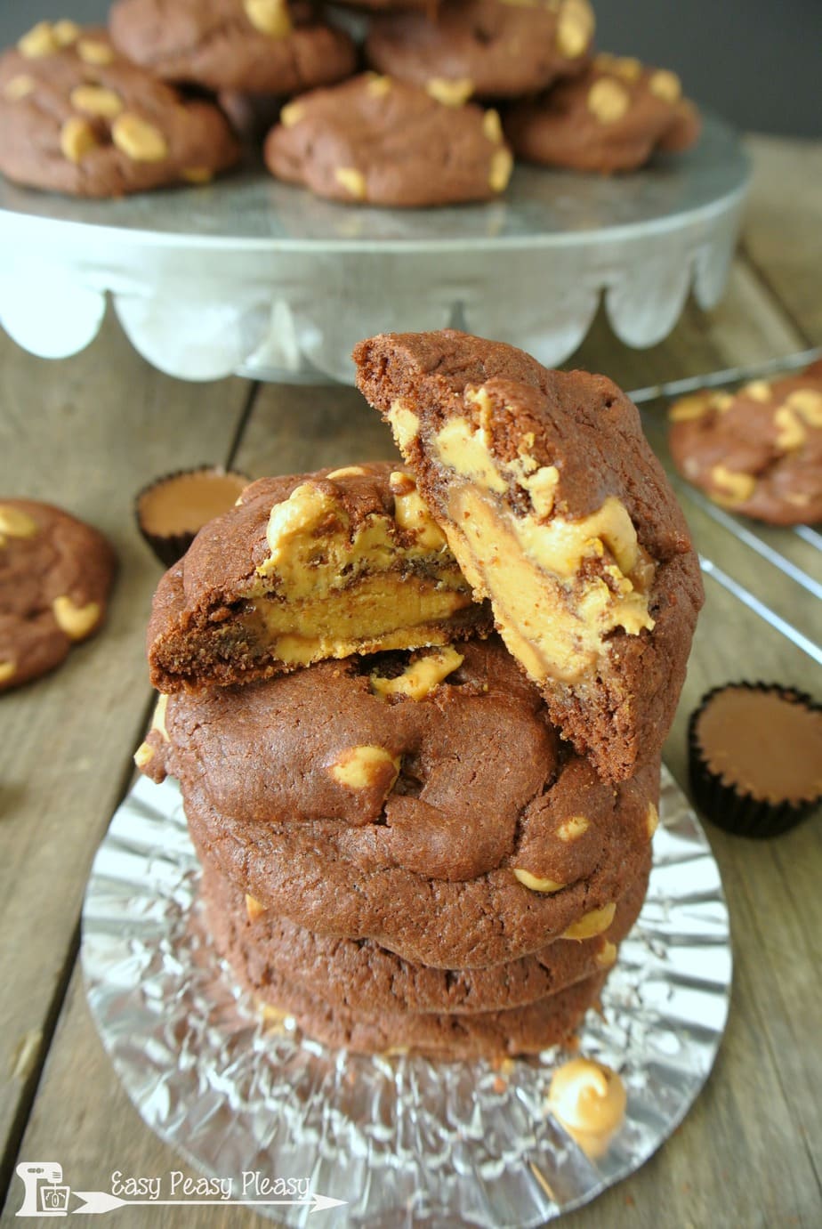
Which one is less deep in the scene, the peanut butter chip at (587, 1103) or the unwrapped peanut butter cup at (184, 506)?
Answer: peanut butter chip
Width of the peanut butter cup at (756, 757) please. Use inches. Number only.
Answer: 1.2
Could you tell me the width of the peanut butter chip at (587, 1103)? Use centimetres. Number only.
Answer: 1.2
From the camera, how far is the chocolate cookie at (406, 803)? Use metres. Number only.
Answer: 0.177
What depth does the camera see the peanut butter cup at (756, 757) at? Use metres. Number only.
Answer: 0.242
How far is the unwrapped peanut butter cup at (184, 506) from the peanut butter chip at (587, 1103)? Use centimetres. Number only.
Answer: 15.9
